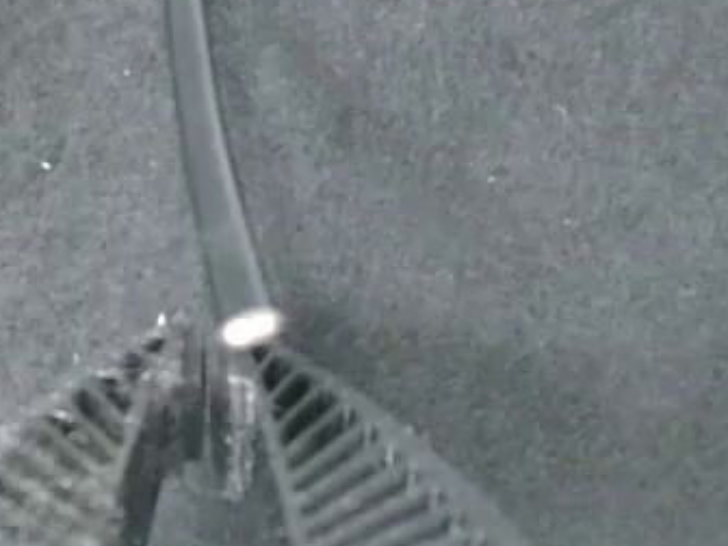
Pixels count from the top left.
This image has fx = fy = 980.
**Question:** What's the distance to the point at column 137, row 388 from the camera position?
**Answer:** approx. 0.110 meters

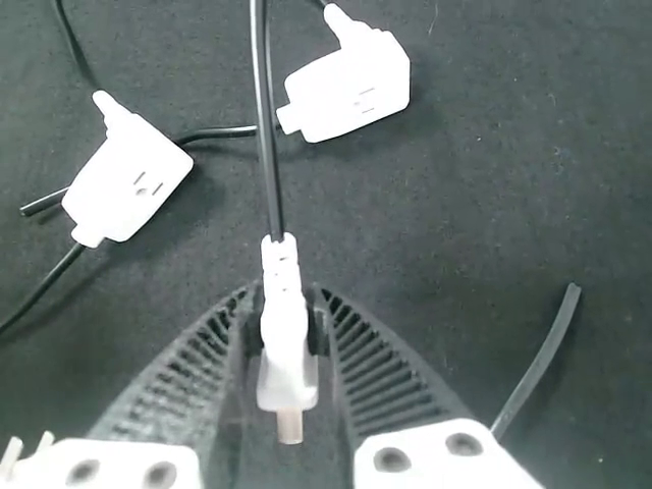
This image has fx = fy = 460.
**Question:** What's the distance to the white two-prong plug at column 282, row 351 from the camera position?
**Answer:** approx. 0.115 meters

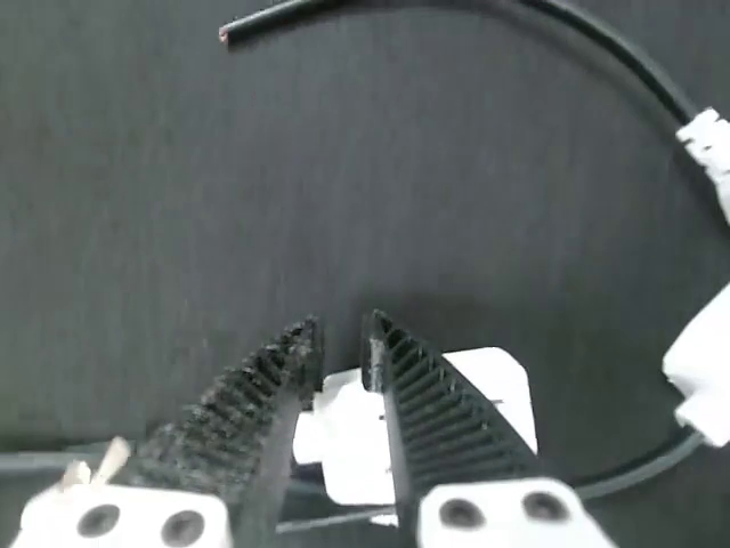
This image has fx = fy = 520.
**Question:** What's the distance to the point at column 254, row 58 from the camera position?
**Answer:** approx. 0.129 meters

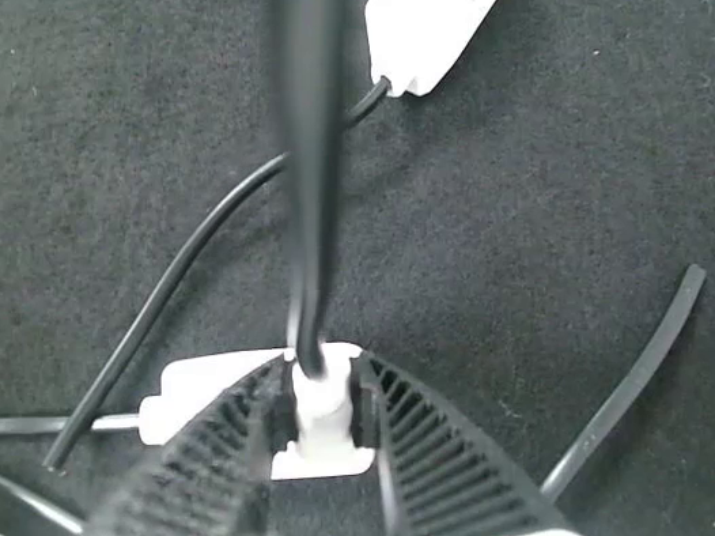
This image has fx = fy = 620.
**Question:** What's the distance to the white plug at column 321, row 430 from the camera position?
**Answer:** approx. 0.122 meters

